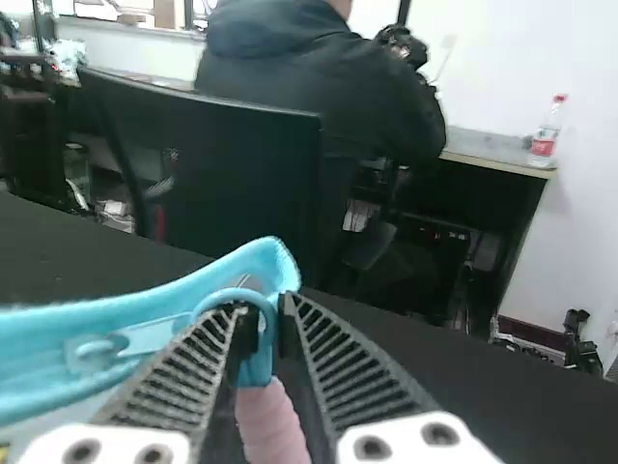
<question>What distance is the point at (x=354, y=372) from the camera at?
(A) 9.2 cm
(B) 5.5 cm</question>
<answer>A</answer>
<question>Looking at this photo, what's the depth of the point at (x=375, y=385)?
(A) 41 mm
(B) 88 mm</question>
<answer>B</answer>
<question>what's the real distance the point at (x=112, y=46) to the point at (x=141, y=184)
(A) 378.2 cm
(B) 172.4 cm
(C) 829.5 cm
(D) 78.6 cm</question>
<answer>B</answer>
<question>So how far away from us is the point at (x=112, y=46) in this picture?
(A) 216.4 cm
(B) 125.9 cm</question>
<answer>A</answer>
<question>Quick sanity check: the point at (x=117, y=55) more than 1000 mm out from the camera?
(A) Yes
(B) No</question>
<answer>A</answer>
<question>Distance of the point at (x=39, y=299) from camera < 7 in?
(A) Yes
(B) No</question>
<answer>B</answer>
